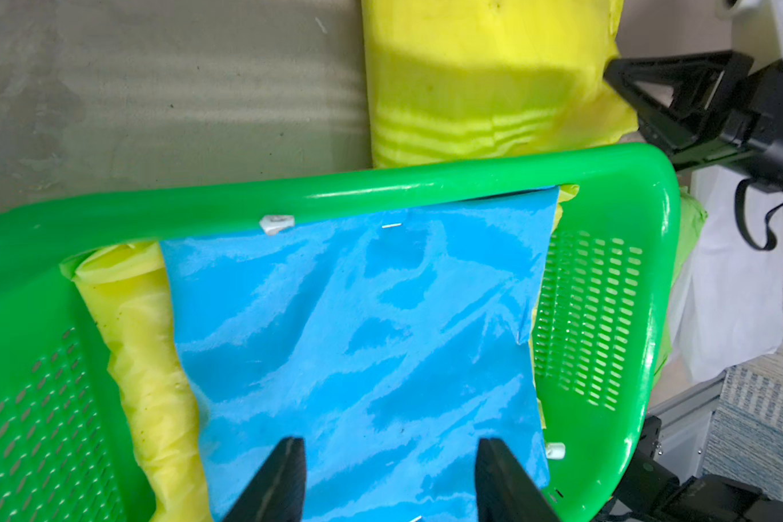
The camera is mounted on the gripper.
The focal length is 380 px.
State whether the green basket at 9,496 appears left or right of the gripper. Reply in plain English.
Relative to my fingers, the green basket at 9,496 is on my left.
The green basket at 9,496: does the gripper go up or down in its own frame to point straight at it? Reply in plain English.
In the tool frame, the vertical direction toward the green basket at 9,496 is down.
